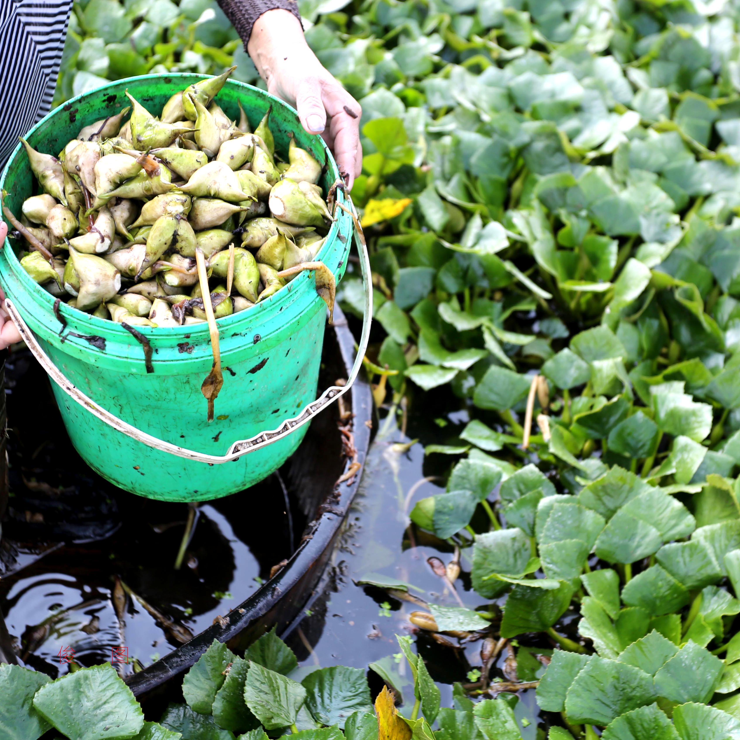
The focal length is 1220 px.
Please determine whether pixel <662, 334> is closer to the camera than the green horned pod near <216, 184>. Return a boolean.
false
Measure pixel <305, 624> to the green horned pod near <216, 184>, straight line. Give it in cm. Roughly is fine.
45
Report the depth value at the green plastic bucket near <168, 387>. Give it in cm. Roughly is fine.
94
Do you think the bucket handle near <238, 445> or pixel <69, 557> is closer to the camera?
bucket handle near <238, 445>
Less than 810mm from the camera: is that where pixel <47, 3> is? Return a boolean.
false
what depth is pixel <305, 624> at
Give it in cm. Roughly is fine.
118
